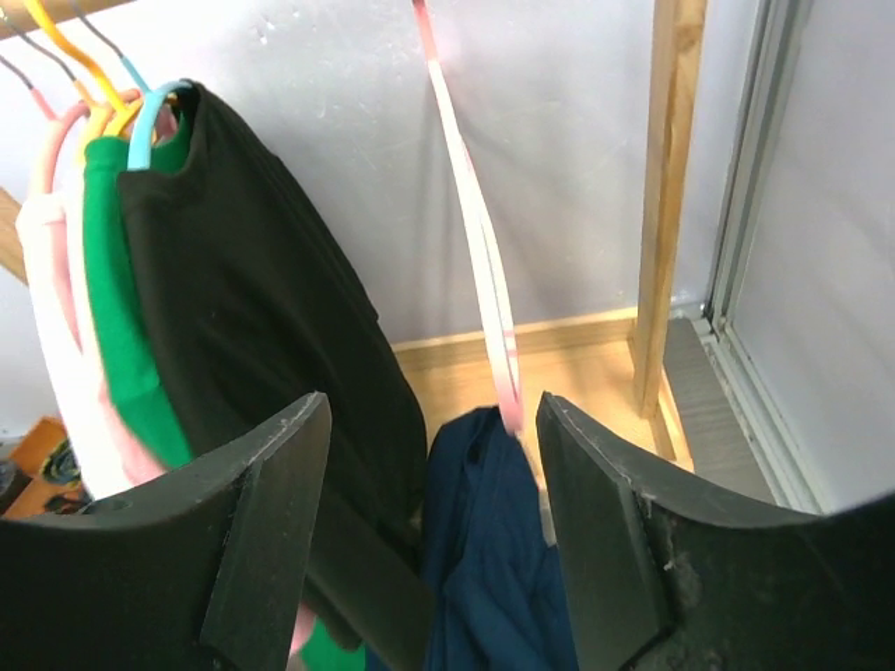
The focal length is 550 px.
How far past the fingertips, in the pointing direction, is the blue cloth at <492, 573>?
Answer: 80 mm
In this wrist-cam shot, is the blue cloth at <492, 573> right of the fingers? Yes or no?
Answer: yes
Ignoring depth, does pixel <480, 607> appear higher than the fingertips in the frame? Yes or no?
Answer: no
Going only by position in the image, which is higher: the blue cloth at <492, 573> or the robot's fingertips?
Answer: the robot's fingertips
